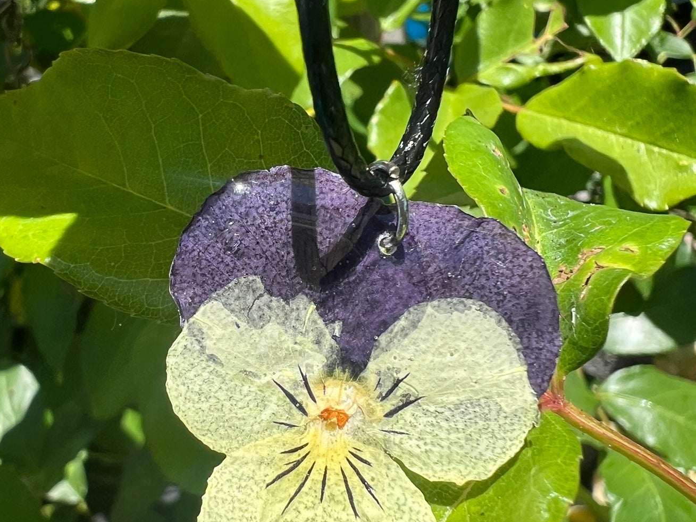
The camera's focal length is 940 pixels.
- the resin flower pendant at (346, 380) depth: 6.6 cm
- the surface at (280, 347) depth: 6.6 cm
- the purple petal at (352, 262) depth: 6.4 cm
- the silver jump ring at (400, 208) depth: 6.2 cm
